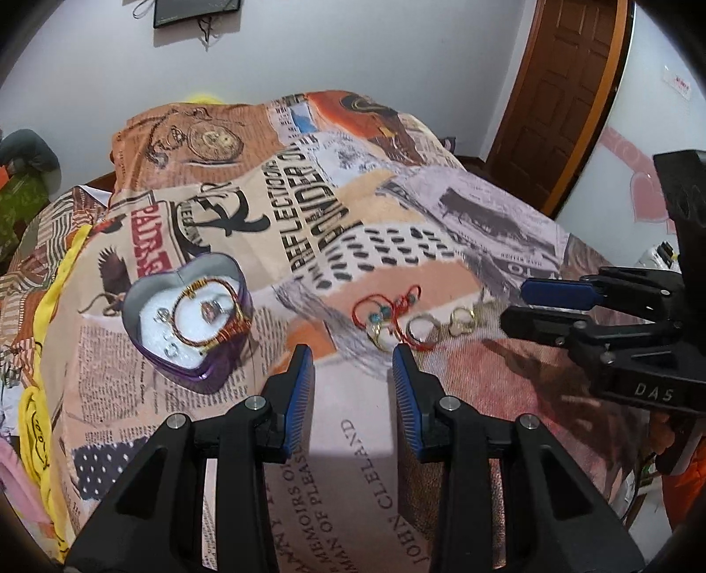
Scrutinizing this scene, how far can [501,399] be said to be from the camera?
120 mm

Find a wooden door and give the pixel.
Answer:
[561,88]

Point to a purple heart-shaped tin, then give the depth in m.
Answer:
(148, 348), 0.138 m

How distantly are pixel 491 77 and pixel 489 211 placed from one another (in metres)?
1.97

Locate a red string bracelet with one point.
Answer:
(388,306)

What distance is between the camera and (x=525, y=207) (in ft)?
1.14

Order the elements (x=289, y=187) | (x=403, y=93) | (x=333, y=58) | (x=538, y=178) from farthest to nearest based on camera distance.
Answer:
1. (x=538, y=178)
2. (x=403, y=93)
3. (x=333, y=58)
4. (x=289, y=187)

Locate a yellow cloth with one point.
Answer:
(40,375)

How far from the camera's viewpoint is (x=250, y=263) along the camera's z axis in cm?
22.7

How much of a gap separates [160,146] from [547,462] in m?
0.62

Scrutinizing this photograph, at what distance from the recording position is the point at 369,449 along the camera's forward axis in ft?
0.35

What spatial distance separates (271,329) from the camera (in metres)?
0.18

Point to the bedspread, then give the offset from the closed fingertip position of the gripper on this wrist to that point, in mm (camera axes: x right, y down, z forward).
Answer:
(441,229), offset (81, -85, 107)

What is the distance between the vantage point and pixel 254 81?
0.99 metres

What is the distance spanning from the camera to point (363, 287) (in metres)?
0.17

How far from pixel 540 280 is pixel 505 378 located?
6.9cm

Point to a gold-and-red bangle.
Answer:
(208,315)

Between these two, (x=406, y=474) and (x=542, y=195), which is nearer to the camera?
(x=406, y=474)

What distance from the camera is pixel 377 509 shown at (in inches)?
3.23

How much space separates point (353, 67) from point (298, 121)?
90.1cm

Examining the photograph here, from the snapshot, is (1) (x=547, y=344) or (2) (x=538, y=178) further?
(2) (x=538, y=178)

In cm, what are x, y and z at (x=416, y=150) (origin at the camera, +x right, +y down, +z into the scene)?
(14.3, -30.9, 55.9)

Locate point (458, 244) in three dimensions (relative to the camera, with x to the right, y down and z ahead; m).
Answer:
(0.095, -0.036, 0.232)
